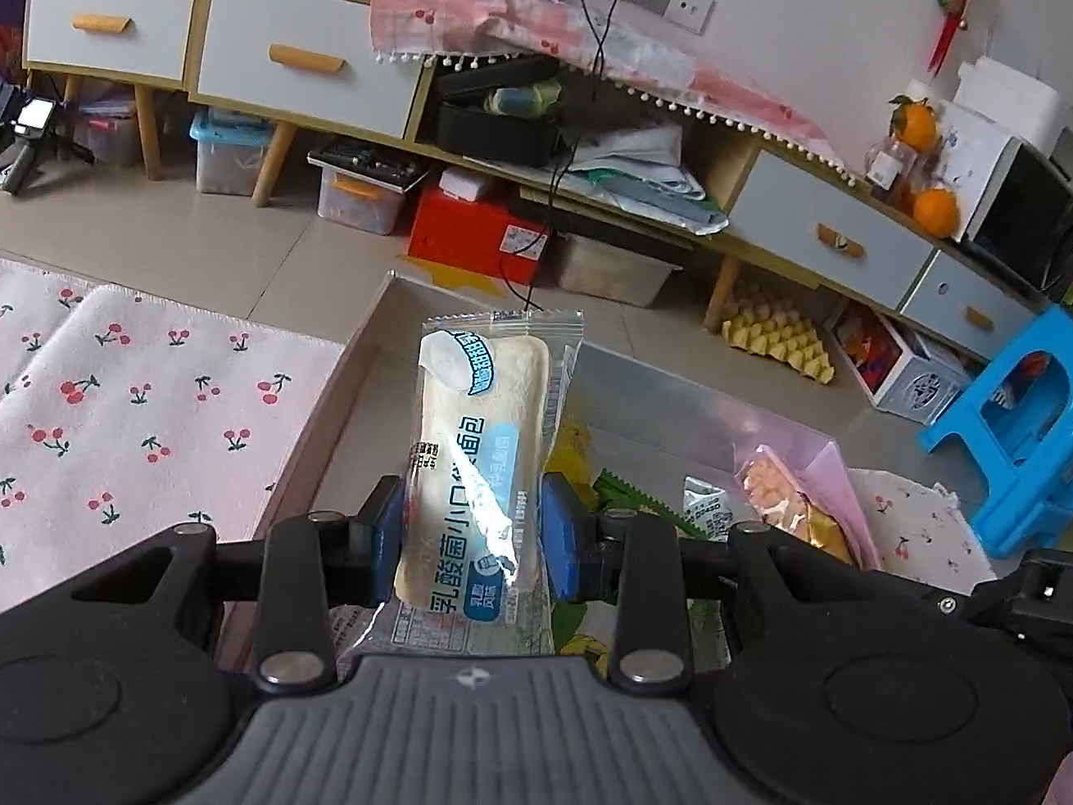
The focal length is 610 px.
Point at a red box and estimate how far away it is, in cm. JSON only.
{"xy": [473, 235], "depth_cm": 99.2}
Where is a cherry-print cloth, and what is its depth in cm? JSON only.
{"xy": [14, 424], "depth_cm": 19.1}
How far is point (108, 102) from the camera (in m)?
0.912
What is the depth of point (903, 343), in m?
1.079
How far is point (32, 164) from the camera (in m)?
0.840
